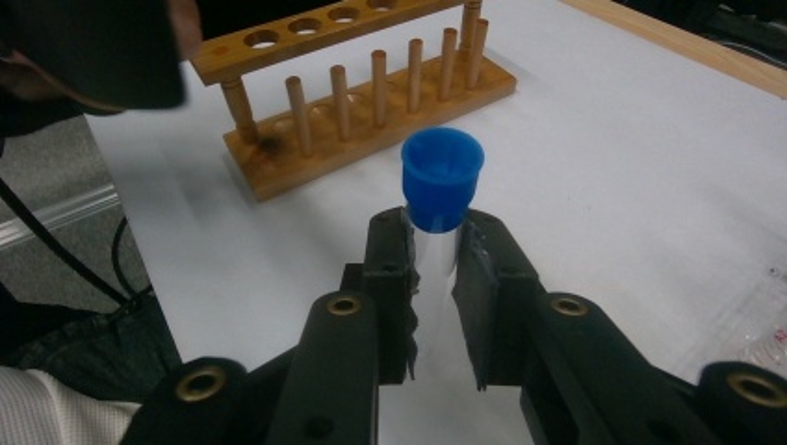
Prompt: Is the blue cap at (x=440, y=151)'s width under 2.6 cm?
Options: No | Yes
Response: Yes

